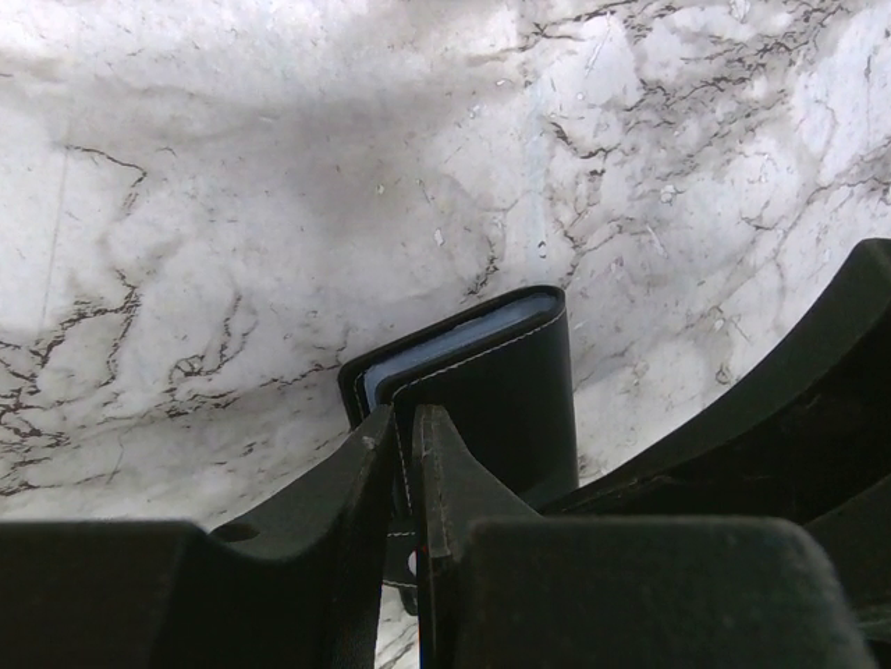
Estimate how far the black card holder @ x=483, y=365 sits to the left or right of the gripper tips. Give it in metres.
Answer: About 0.022 m right, I think.
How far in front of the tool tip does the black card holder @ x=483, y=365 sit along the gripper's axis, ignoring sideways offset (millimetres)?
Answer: Approx. 24 mm.
